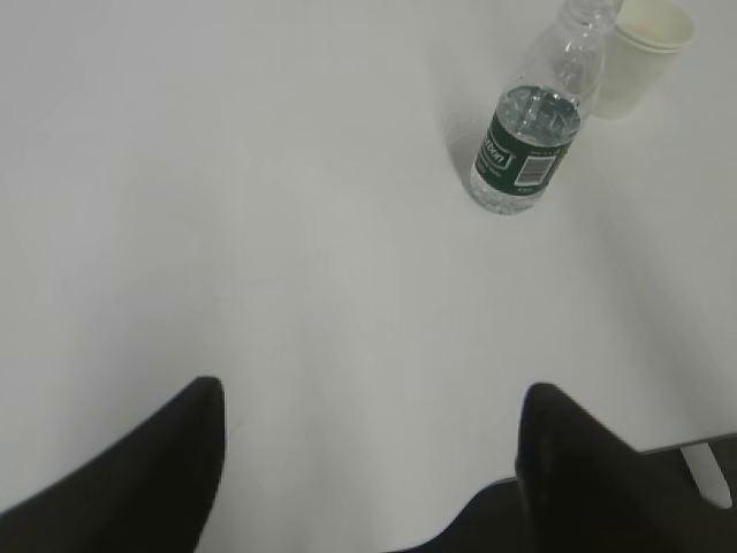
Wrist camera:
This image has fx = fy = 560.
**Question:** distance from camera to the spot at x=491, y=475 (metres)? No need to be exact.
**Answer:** 0.34 metres.

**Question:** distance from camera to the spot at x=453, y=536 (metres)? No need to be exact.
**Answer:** 0.32 metres.

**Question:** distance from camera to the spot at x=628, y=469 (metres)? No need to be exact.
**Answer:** 0.09 metres.

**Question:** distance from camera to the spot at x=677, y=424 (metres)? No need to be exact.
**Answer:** 0.36 metres.

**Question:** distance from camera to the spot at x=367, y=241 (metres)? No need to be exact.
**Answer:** 0.43 metres.

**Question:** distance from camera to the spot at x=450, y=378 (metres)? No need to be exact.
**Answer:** 0.37 metres.

